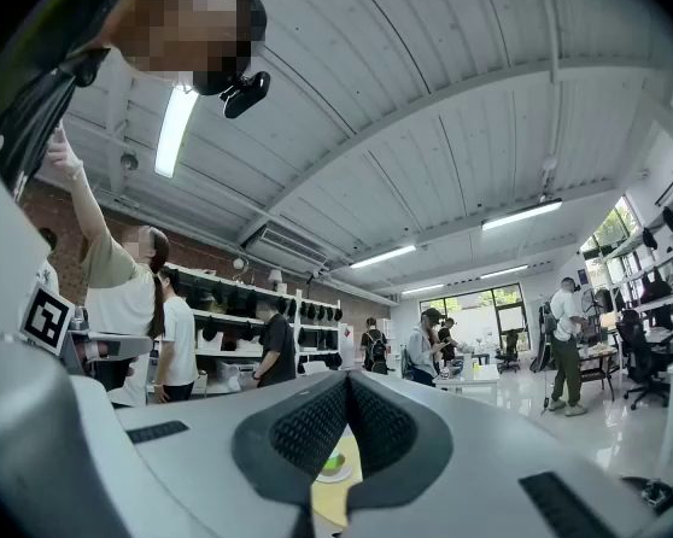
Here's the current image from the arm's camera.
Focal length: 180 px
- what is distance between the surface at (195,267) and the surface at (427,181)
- It comes to 11 feet.
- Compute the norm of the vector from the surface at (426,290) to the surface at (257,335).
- roughly 15 feet
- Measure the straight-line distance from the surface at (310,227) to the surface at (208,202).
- About 5 feet.
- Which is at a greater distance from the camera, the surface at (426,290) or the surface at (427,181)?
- The more distant is the surface at (426,290).
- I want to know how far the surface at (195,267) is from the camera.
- Depth: 8 feet.
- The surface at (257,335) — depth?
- I'd say 7 feet.
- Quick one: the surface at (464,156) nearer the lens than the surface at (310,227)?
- yes
